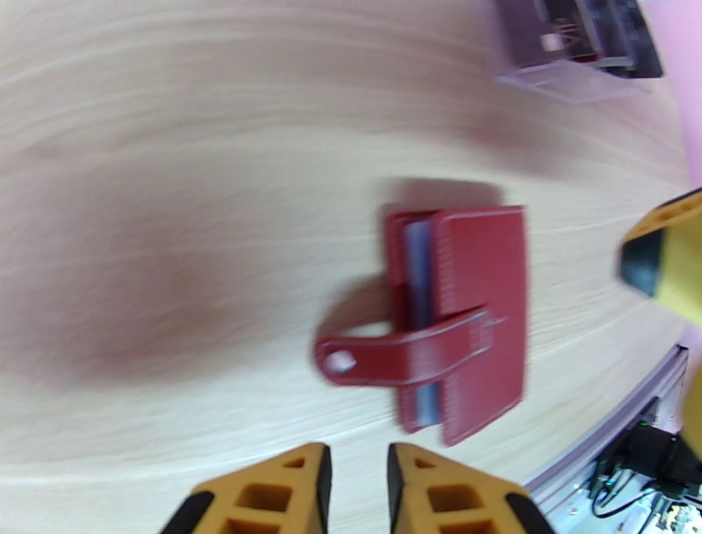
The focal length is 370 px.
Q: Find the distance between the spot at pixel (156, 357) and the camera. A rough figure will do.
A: Roughly 12 cm
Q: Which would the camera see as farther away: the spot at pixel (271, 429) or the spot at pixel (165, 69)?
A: The spot at pixel (271, 429)
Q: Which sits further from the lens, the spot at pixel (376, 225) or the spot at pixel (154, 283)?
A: The spot at pixel (376, 225)
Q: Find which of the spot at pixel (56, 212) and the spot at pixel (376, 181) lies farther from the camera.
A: The spot at pixel (376, 181)
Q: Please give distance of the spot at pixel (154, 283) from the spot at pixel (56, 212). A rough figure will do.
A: Roughly 5 cm
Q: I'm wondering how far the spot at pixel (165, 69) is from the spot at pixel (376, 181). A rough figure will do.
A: Roughly 10 cm
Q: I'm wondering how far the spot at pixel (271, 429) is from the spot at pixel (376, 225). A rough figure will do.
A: Roughly 10 cm
